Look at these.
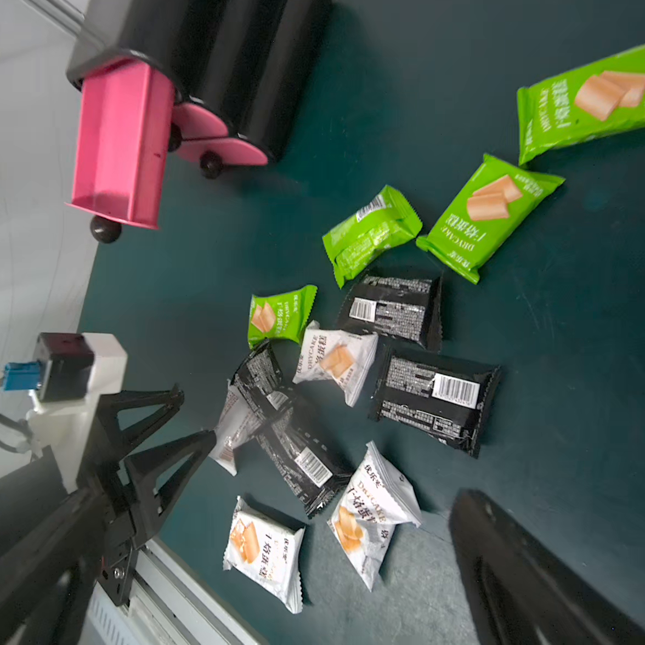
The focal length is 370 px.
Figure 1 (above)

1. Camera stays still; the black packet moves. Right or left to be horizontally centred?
left
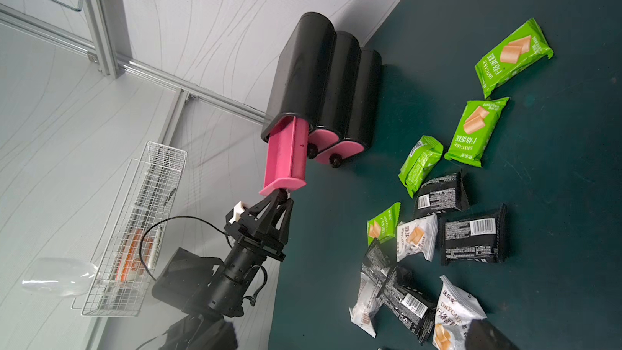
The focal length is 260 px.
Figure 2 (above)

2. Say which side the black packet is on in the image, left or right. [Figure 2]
right
